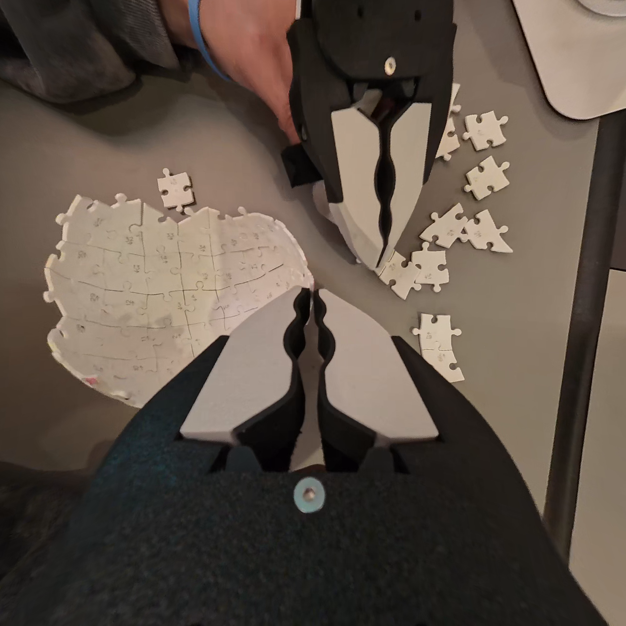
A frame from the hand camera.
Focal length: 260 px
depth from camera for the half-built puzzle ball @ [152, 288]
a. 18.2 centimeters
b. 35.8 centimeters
a. 18.2 centimeters
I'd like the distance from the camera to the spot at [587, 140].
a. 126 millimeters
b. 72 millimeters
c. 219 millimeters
c. 219 millimeters
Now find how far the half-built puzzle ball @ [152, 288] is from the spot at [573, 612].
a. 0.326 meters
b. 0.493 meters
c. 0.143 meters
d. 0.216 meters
d. 0.216 meters
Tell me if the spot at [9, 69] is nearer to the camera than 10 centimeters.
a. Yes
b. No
b. No
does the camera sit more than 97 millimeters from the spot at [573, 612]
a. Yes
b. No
b. No
